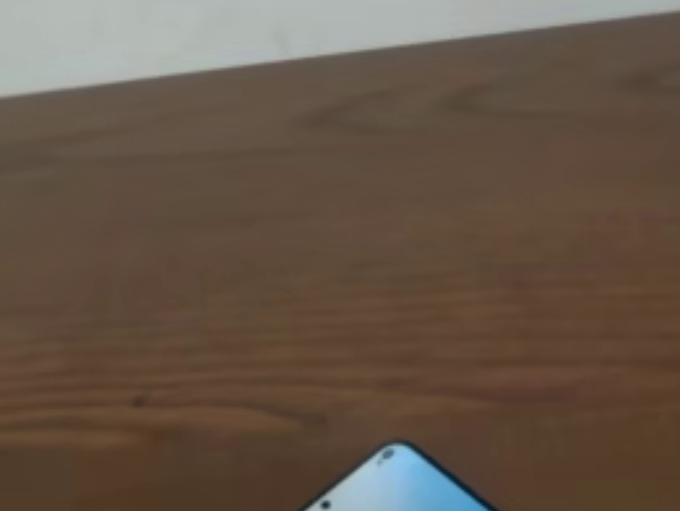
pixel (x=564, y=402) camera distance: 321 millimeters
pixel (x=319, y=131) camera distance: 515 millimeters
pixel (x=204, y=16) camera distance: 592 millimeters
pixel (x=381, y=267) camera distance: 399 millimeters
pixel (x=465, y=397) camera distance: 329 millimeters
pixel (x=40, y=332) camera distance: 393 millimeters
